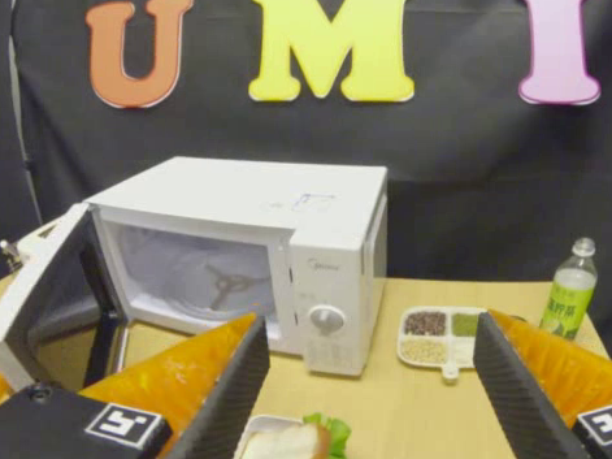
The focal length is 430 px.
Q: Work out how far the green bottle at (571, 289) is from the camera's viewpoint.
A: 0.461 metres
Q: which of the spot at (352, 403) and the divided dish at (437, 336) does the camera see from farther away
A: the divided dish at (437, 336)
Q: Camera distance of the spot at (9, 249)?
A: 0.691 metres
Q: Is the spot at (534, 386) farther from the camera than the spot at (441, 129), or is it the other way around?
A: the spot at (441, 129)
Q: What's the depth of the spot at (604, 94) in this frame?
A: 0.627 metres
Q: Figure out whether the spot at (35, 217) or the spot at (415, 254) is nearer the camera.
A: the spot at (415, 254)
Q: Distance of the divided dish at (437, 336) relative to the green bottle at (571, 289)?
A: 0.216 metres
